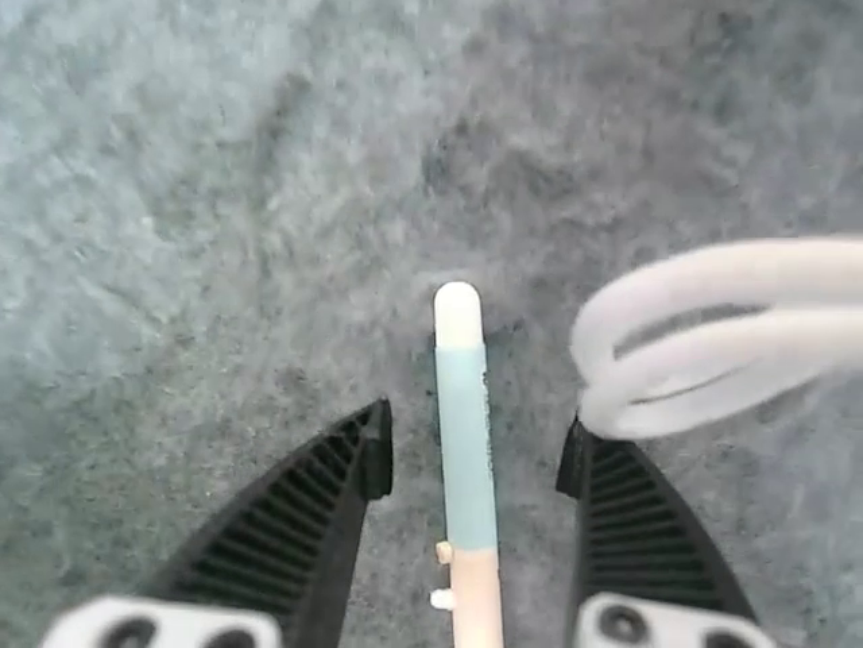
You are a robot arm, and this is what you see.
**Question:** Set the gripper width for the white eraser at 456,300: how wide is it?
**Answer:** 1.1 cm

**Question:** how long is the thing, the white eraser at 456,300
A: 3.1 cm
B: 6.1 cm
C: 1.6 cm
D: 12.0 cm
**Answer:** C

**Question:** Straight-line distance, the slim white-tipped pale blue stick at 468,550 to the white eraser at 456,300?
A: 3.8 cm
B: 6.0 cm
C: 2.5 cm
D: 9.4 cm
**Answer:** B

